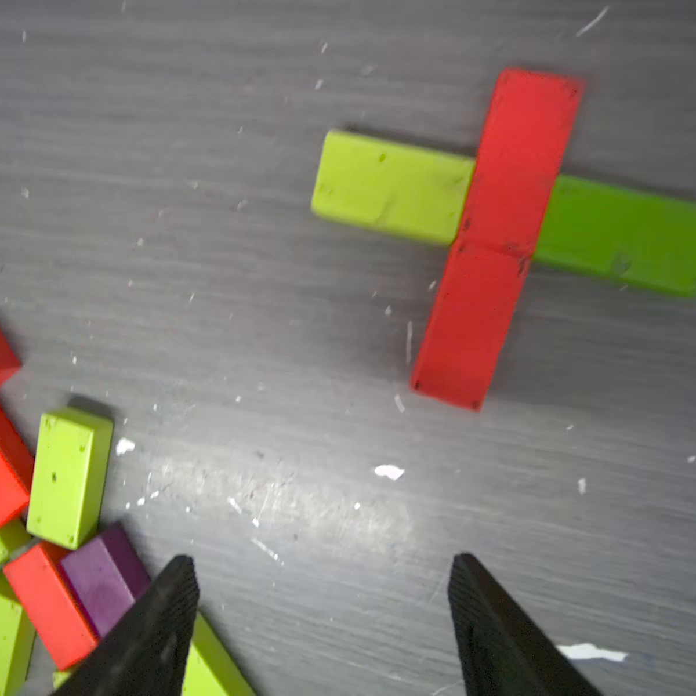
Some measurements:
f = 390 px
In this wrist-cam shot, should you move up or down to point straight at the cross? up
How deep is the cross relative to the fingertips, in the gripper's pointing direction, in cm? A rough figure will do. 10 centimeters
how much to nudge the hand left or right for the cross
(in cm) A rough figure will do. 7 centimeters right
